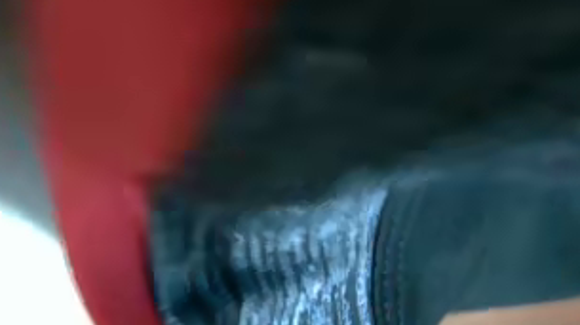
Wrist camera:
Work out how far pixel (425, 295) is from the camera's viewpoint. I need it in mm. 143 mm from the camera.
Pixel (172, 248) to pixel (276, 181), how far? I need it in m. 0.020 m
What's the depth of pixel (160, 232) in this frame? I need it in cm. 9.3 cm, roughly.
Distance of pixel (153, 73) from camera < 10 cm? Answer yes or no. yes
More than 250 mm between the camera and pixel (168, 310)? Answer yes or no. no
